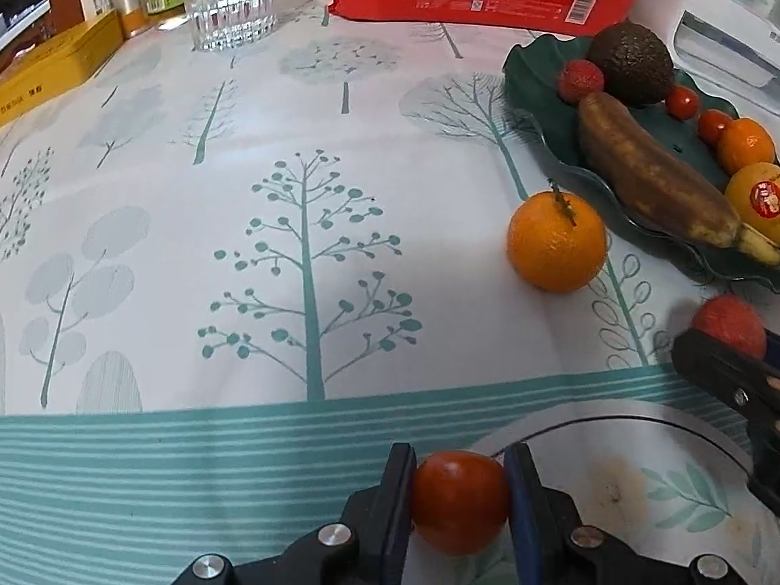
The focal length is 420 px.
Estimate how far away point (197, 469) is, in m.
0.118
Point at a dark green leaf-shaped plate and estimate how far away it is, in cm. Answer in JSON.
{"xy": [532, 67], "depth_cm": 22.6}
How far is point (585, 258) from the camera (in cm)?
14.5
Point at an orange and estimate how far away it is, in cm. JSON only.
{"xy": [555, 233], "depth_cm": 14.2}
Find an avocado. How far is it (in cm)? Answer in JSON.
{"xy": [631, 54], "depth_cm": 20.7}
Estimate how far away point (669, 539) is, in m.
0.130
